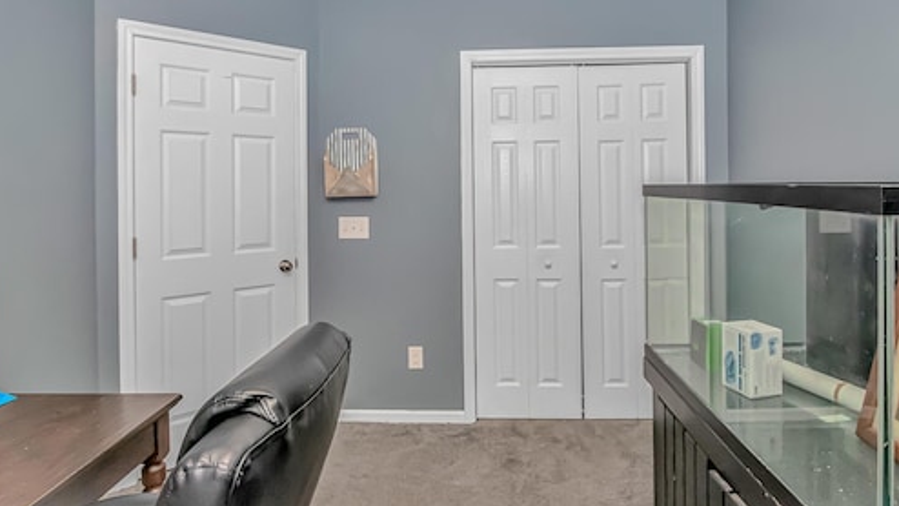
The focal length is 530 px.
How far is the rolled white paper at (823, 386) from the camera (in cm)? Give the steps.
Edge pixels: (781, 367), (864, 402)
True size: about 20.6 cm
Size in the image = sqrt((864 - 781)^2 + (402 - 367)^2) = 90 px
Distance from the camera = focal length * true size / size in the image = 530 * 20.6 / 90 = 121.3 cm
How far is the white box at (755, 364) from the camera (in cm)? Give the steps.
Edge pixels: (752, 320), (752, 399)
True size: about 20.7 cm
Size in the image = 399 - 320 = 79 px
Distance from the camera = focal length * true size / size in the image = 530 * 20.7 / 79 = 138.9 cm
